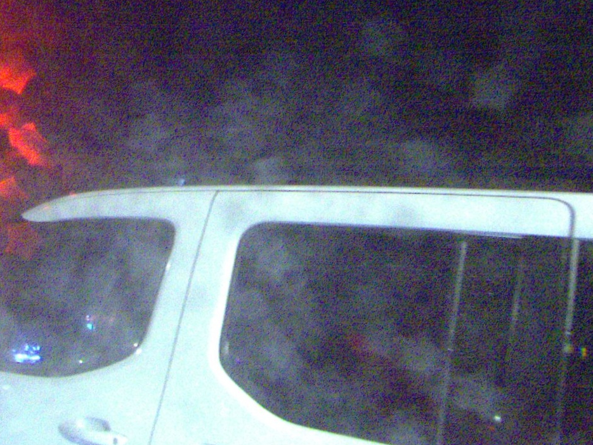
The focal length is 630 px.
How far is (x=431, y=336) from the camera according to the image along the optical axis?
5.04 feet

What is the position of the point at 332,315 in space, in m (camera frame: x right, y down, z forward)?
(0.08, 0.23, 1.61)

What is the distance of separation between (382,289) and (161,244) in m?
0.66

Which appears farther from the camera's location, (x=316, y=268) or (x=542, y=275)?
(x=316, y=268)

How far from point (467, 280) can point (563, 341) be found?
0.23 m

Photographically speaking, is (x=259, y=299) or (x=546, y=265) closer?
(x=546, y=265)

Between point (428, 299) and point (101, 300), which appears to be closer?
point (428, 299)

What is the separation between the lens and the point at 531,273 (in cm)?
150

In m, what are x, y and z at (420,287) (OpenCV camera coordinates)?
(0.29, 0.15, 1.59)

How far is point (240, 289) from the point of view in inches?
67.2

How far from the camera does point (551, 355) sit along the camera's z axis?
4.87 feet

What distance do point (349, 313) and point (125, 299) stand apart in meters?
0.81

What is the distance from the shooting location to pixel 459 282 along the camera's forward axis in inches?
60.9

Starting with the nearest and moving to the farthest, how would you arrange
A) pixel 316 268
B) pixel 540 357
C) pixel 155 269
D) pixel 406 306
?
pixel 540 357, pixel 406 306, pixel 316 268, pixel 155 269

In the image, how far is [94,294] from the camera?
1.88 meters

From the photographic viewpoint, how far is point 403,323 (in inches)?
60.7

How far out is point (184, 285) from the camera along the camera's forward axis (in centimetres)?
175

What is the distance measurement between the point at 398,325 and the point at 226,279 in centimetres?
48

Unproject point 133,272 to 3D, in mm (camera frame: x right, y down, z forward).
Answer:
(-519, 153, 1932)

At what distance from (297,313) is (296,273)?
4.3 inches

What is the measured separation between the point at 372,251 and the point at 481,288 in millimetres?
270

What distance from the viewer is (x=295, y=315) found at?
1635 mm

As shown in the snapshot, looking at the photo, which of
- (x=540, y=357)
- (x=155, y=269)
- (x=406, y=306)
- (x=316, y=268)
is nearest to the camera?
(x=540, y=357)
